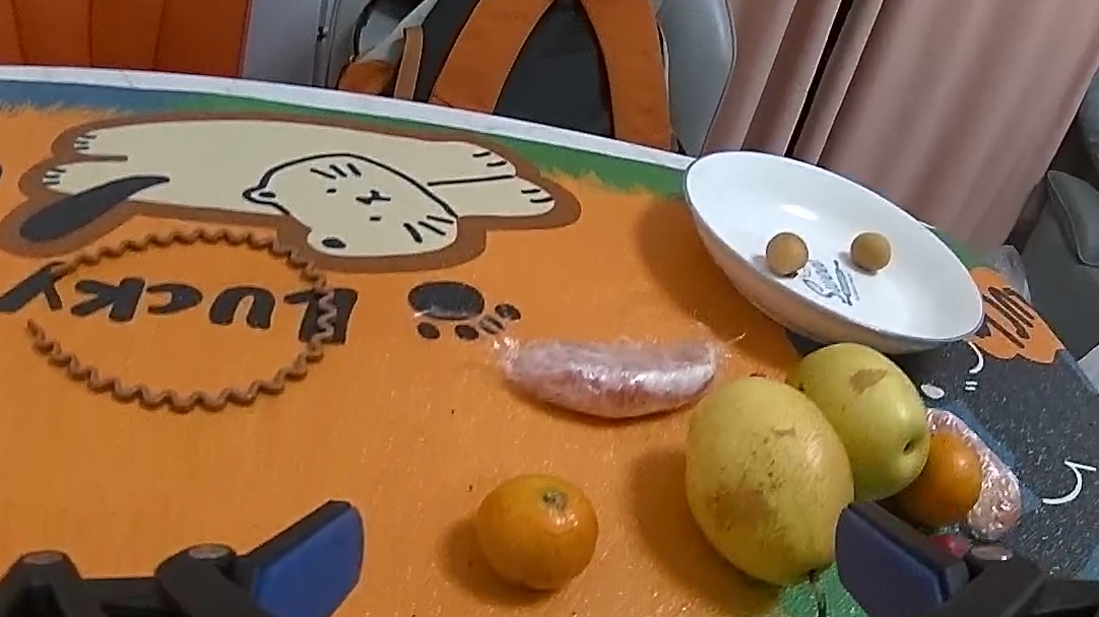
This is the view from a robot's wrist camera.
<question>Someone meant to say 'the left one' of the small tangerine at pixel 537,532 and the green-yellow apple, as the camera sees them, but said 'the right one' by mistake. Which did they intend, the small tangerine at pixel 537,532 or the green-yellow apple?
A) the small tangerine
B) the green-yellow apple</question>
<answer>A</answer>
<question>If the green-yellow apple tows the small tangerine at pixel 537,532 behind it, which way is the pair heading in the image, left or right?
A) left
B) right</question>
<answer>B</answer>
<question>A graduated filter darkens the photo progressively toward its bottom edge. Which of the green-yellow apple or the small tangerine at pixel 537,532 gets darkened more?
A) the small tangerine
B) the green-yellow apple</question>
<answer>A</answer>
